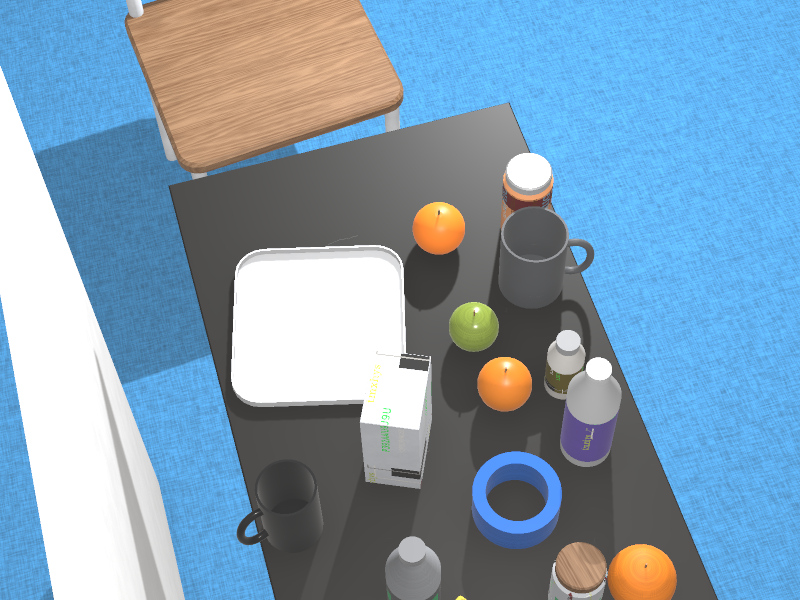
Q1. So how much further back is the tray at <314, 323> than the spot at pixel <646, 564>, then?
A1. roughly 27 centimetres

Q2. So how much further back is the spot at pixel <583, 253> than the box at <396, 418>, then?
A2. roughly 141 centimetres

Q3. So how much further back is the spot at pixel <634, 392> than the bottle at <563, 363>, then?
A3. roughly 111 centimetres

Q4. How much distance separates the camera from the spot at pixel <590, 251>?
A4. roughly 197 centimetres

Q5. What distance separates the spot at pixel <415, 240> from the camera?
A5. roughly 208 centimetres

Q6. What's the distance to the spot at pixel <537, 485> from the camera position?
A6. roughly 187 centimetres

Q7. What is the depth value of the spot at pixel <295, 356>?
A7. roughly 198 centimetres

